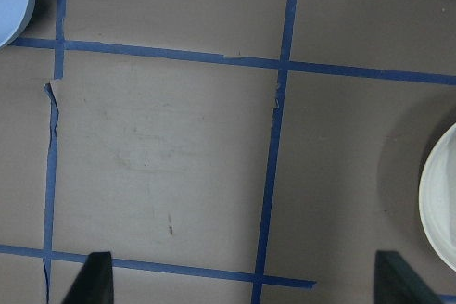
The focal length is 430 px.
**Question:** left/right distance from the fingertips to the plate at (441, 192)
A. 233 mm right
B. 233 mm left
**Answer:** A

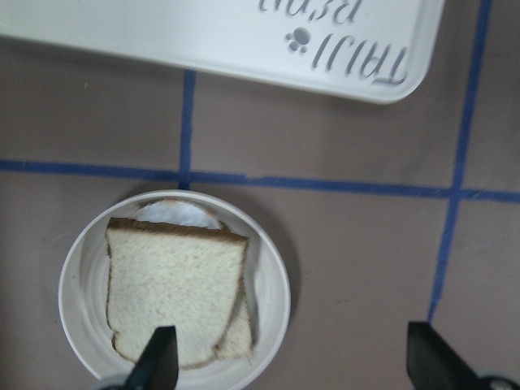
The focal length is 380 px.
**Question:** left/right distance from the fingertips to the plate at (84, 280)
A. 172 mm right
B. 172 mm left
**Answer:** B

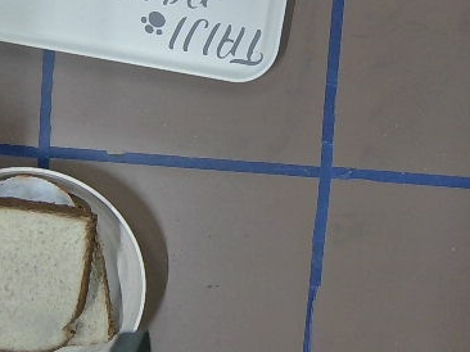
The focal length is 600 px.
**Question:** left/right distance from the fingertips to the bread at (23, 251)
A. 223 mm right
B. 223 mm left
**Answer:** B

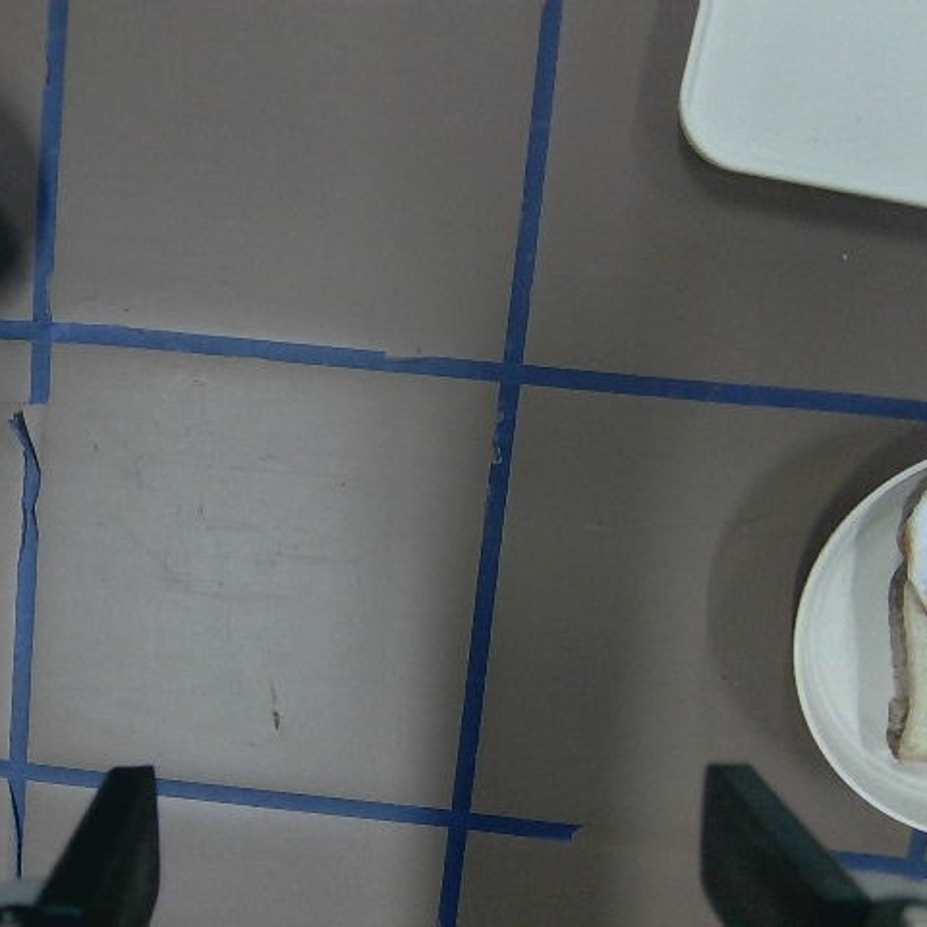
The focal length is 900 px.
**Question:** left/right distance from the fingertips to the plate at (842, 651)
A. 233 mm right
B. 233 mm left
**Answer:** A

